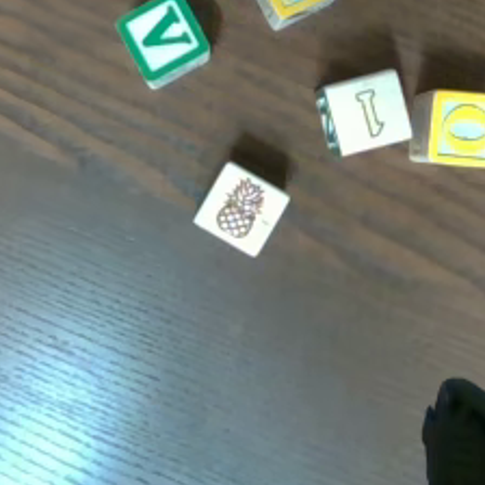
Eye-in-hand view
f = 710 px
- Looking at this image, is the pineapple-picture block at <243, 204> narrow enough for a gripper whose fingers open to 1 centimetre? True or false?
- False
- With the pineapple-picture block at <243, 204> as the goal, is the required motion of the pale block at <364, 113> to the left or to the right in the image?
- Left
- In the image, to move the pale block at <364, 113> to the pineapple-picture block at <243, 204>, is the direction down or up?
- Down
- Is the pale block at <364, 113> too wide relative to a 2 centimetres gripper opening? True or false?
- True
